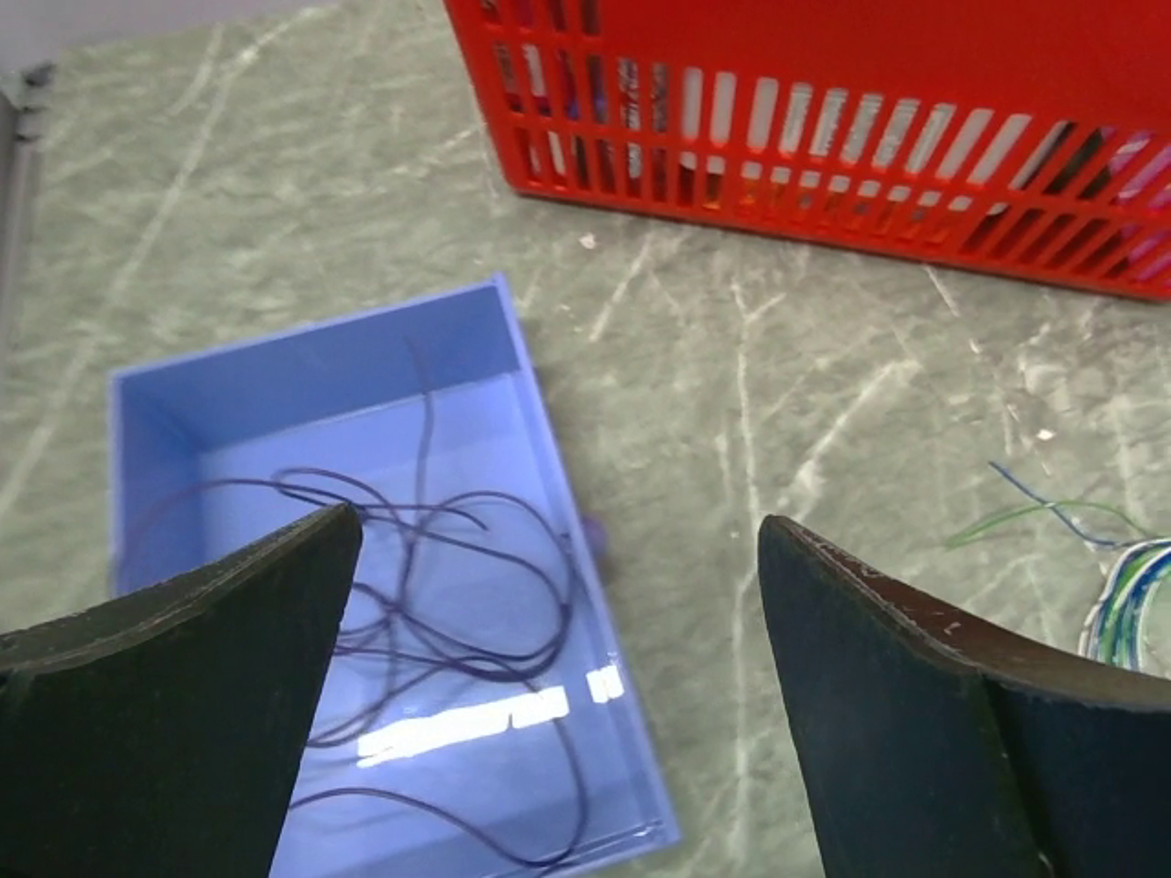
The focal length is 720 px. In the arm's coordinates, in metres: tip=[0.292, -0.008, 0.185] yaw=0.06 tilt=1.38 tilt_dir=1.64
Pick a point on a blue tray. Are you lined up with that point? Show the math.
Blue tray: pixel (326, 394)
Spot straight below the gripper: (584, 681)
Offset right in the image ~ -0.125 m
Offset up in the image ~ 0.126 m
Image right, in the arm's axes = (cos(yaw), sin(yaw)) = (cos(0.06), sin(0.06)) = (0.998, 0.060)
Image up, in the arm's axes = (-sin(yaw), cos(yaw)) = (-0.060, 0.998)
Move = offset right * image right + offset up * image up = -0.125 * (0.998, 0.060) + 0.126 * (-0.060, 0.998) = (-0.132, 0.118) m
New position = tip + move = (0.292, -0.008) + (-0.132, 0.118) = (0.160, 0.110) m
Distance to move = sqrt((-0.132)**2 + 0.118**2) = 0.177 m
Lined up (within 0.02 m)? 0.177 >= 0.02, so no
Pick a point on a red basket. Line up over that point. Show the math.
Red basket: pixel (990, 136)
Spot straight below the gripper: (584, 681)
Offset right in the image ~ 0.175 m
Offset up in the image ~ 0.208 m
Image right, in the arm's axes = (cos(yaw), sin(yaw)) = (cos(0.06), sin(0.06)) = (0.998, 0.060)
Image up, in the arm's axes = (-sin(yaw), cos(yaw)) = (-0.060, 0.998)
Move = offset right * image right + offset up * image up = 0.175 * (0.998, 0.060) + 0.208 * (-0.060, 0.998) = (0.162, 0.218) m
New position = tip + move = (0.292, -0.008) + (0.162, 0.218) = (0.454, 0.210) m
Distance to move = sqrt(0.162**2 + 0.218**2) = 0.272 m
Already lined up (within 0.02 m)? 0.272 >= 0.02, so no
